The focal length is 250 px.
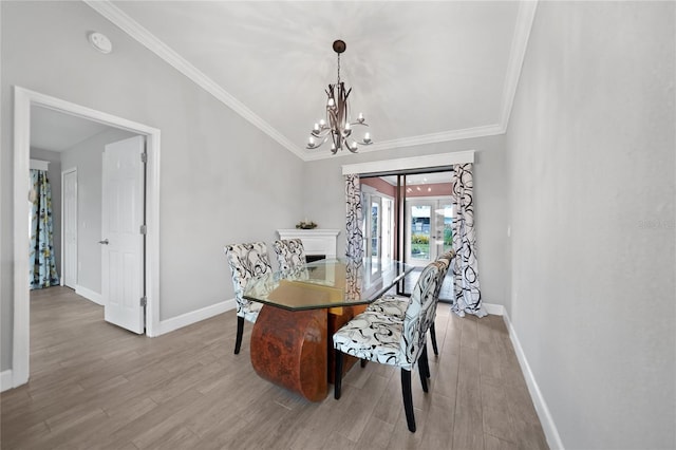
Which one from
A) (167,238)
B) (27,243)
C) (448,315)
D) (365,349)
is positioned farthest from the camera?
(448,315)

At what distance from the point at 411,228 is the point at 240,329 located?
125 inches

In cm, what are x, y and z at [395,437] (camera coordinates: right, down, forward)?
(34, 125, 146)

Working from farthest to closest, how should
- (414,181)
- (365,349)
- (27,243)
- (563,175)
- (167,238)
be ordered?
(414,181)
(167,238)
(27,243)
(365,349)
(563,175)

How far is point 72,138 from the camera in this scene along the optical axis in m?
3.96

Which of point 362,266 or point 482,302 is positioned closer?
point 362,266

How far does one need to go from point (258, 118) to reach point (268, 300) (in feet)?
10.4

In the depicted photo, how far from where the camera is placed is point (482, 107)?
3.09 meters

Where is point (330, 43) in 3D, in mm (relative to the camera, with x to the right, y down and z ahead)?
(-81, -1847, 2541)

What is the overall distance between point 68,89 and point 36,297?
381 centimetres

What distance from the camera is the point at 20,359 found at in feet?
6.22

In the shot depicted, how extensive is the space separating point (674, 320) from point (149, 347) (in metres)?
3.45

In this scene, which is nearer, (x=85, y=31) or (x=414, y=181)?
(x=85, y=31)

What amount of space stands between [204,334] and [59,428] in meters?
1.28

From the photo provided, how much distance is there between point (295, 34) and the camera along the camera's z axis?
2.46m

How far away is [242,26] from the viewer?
244 centimetres

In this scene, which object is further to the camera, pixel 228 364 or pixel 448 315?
pixel 448 315

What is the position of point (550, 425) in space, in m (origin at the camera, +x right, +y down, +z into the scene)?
(1.19, 1.11, 1.39)

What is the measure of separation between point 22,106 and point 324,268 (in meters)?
2.80

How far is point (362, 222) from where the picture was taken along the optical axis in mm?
4477

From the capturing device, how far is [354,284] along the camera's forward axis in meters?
2.09

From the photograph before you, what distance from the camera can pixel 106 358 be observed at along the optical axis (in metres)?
2.28

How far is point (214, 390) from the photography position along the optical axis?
73.5 inches
